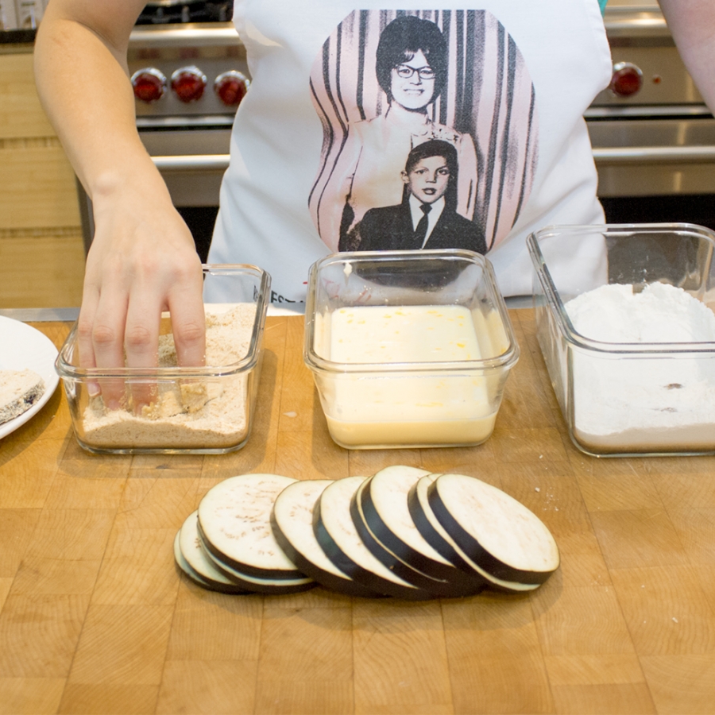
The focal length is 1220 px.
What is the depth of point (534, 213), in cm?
110.0
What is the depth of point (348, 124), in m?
1.06
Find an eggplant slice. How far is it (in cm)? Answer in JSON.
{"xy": [402, 566], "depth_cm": 76.5}
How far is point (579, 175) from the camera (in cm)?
110.8
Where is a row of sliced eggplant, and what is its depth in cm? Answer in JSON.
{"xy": [365, 538], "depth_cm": 77.6}
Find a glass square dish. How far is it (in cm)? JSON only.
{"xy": [175, 387], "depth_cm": 91.3}
